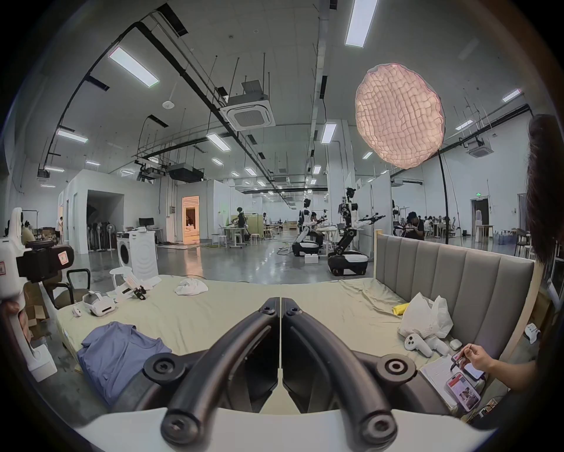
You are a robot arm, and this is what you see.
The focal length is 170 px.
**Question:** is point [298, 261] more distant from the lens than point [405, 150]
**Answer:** yes

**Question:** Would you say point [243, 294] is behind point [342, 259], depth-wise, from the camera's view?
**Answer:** no

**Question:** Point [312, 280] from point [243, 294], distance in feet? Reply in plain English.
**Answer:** Straight line: 6 feet.

